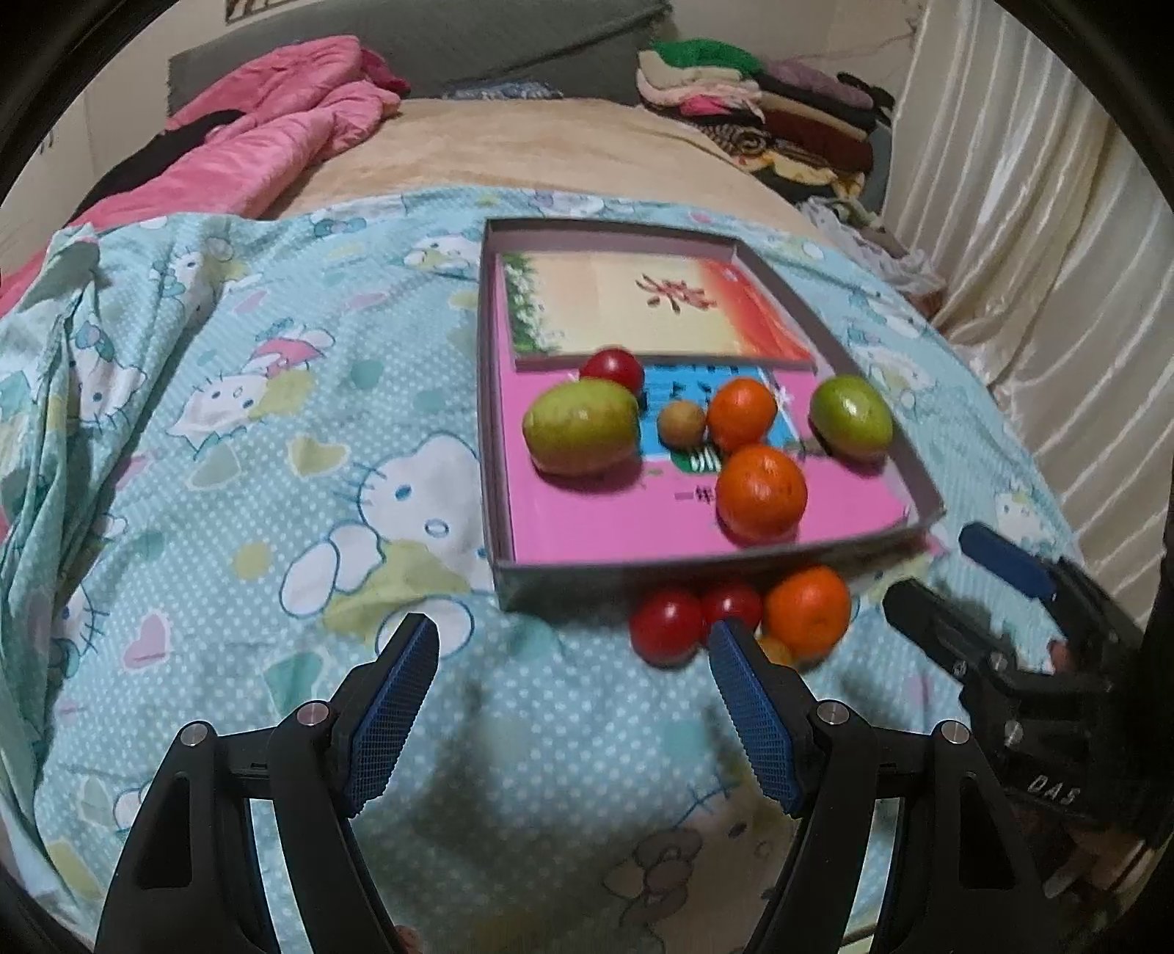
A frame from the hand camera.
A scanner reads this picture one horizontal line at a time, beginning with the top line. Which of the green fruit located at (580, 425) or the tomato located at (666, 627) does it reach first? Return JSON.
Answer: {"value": "the green fruit"}
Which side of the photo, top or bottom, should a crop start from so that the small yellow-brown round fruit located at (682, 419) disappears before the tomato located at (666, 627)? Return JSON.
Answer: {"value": "top"}
